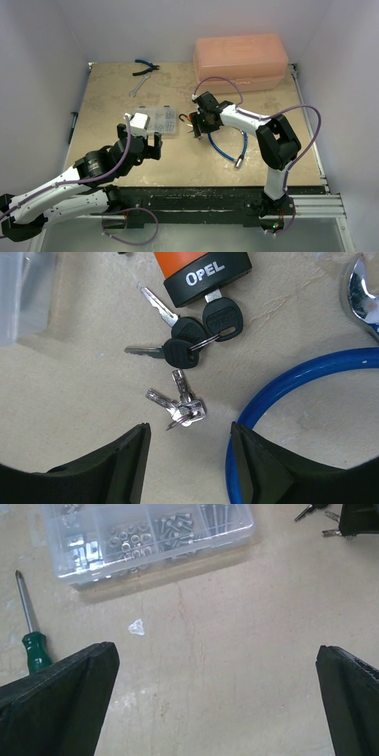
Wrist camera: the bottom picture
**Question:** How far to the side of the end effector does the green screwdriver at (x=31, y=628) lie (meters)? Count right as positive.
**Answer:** -0.196

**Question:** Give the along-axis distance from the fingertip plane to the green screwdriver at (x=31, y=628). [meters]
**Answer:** 0.129

